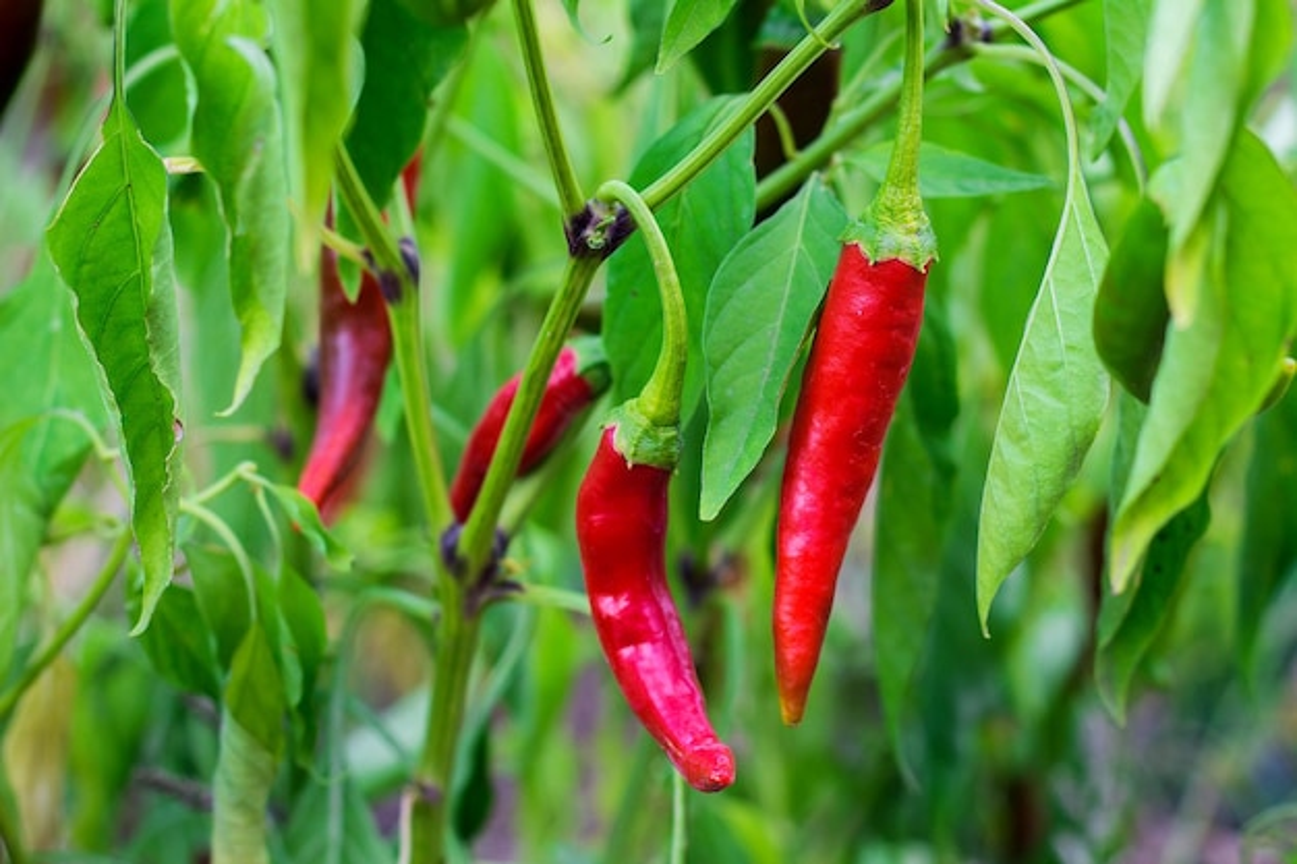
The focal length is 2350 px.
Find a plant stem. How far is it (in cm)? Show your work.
Location: (525, 415)
Edges: (467, 572), (583, 257)
Size in pixels = sqrt((583 - 467)**2 + (572 - 257)**2) = 336 px
True size ~ 6.4 cm
Distance = focal length * true size / size in pixels = 2350 * 6.4 / 336 = 44.8 cm
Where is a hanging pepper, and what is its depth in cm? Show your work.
Location: (643, 543)
Edges: (622, 183), (697, 788)
Size in pixels = sqrt((697 - 622)**2 + (788 - 183)**2) = 610 px
True size ~ 11.2 cm
Distance = focal length * true size / size in pixels = 2350 * 11.2 / 610 = 43.1 cm
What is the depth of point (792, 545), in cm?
41.3
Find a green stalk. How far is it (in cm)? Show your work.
Location: (402, 342)
Edges: (340, 148), (448, 521)
Size in pixels = sqrt((448 - 340)**2 + (521 - 148)**2) = 388 px
True size ~ 7.8 cm
Distance = focal length * true size / size in pixels = 2350 * 7.8 / 388 = 47.2 cm
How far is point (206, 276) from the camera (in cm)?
60.9
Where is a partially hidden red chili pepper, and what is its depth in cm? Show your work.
Location: (838, 450)
Edges: (784, 715), (887, 260)
Size in pixels = sqrt((887 - 784)**2 + (715 - 260)**2) = 467 px
True size ~ 8.1 cm
Distance = focal length * true size / size in pixels = 2350 * 8.1 / 467 = 40.8 cm
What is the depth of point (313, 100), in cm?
33.2
